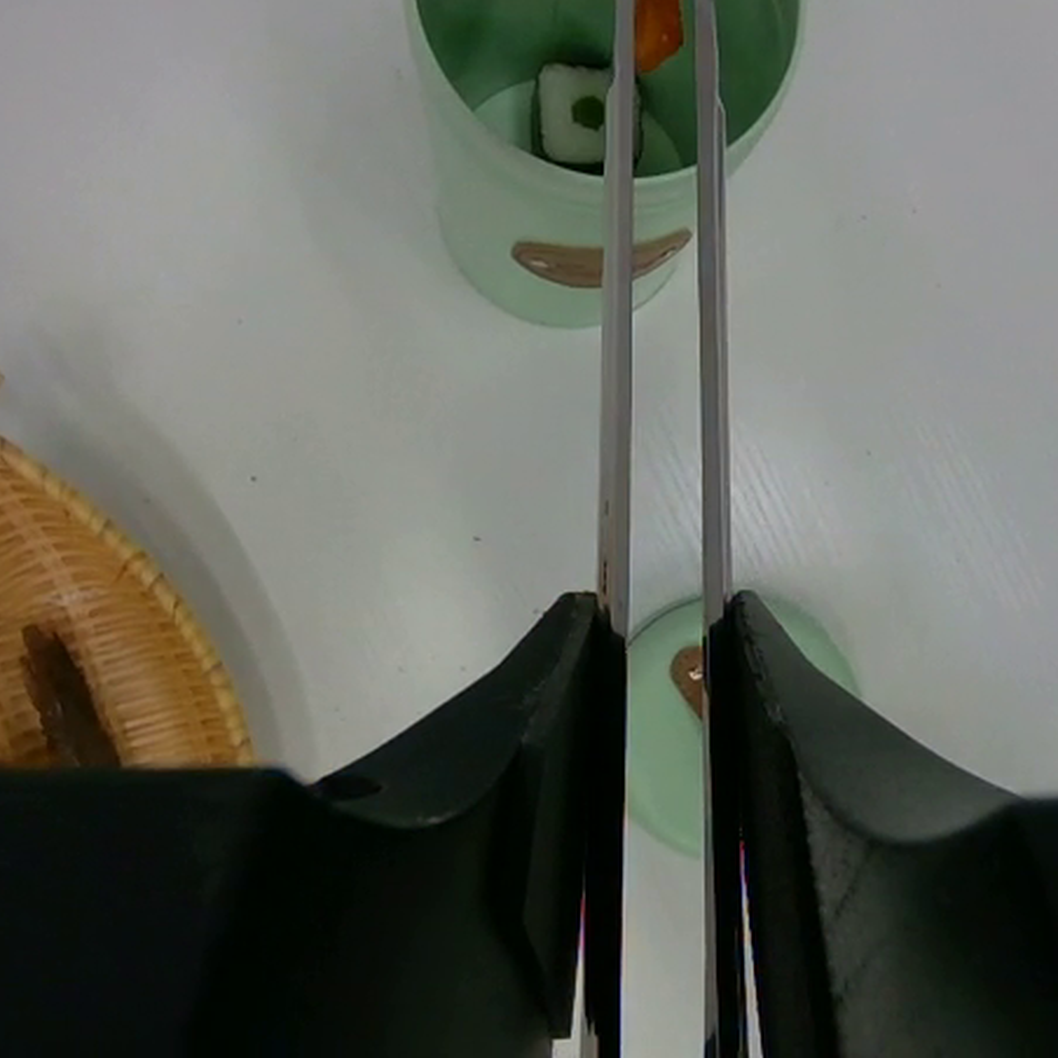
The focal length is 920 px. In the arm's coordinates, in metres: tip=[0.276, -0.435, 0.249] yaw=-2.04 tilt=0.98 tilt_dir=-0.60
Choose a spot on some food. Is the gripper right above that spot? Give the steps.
Food: at (572, 92)
Where the gripper would land: (556, 599)
Offset right in the image ≈ -0.001 m
Offset up in the image ≈ 0.180 m
Image right, in the arm's axes = (cos(yaw), sin(yaw)) = (cos(-2.04), sin(-2.04)) = (-0.452, -0.892)
Image up, in the arm's axes = (-sin(yaw), cos(yaw)) = (0.892, -0.452)
Move = offset right × image right + offset up × image up = -0.001 × (-0.452, -0.892) + 0.180 × (0.892, -0.452) = (0.161, -0.080) m
Target = tip + move = (0.276, -0.435) + (0.161, -0.080) = (0.437, -0.515) m
Distance to move = √(0.161² + (-0.080)²) = 0.180 m
Lined up (within 0.02 m)? 0.180 ≥ 0.02, so no
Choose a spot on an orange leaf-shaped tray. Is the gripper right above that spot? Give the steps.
Orange leaf-shaped tray: at (19, 553)
Where the gripper would land: (556, 599)
Offset right in the image ≈ -0.192 m
Offset up in the image ≈ 0.017 m
Image right, in the arm's axes = (cos(yaw), sin(yaw)) = (cos(-2.04), sin(-2.04)) = (-0.452, -0.892)
Image up, in the arm's axes = (-sin(yaw), cos(yaw)) = (0.892, -0.452)
Move = offset right × image right + offset up × image up = -0.192 × (-0.452, -0.892) + 0.017 × (0.892, -0.452) = (0.102, 0.164) m
Target = tip + move = (0.276, -0.435) + (0.102, 0.164) = (0.378, -0.271) m
Distance to move = √(0.102² + 0.164²) = 0.193 m
Lined up (within 0.02 m)? 0.193 ≥ 0.02, so no
